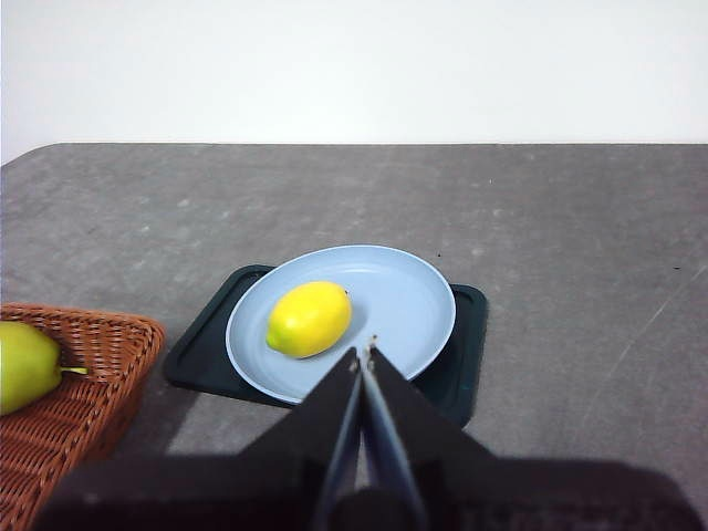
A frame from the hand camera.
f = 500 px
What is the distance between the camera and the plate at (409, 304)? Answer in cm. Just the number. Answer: 45.7
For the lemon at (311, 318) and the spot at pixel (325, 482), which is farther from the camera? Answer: lemon at (311, 318)
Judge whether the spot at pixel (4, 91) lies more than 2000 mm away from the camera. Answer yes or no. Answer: No
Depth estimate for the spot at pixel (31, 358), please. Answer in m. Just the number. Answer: 0.391
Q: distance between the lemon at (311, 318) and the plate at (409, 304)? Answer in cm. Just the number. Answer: 10.4
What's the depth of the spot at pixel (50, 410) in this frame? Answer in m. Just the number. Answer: 0.414
